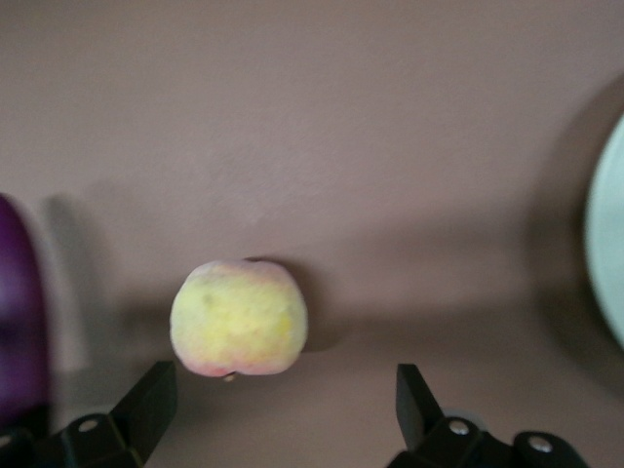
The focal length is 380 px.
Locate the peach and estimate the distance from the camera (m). (239, 316), 0.194 metres
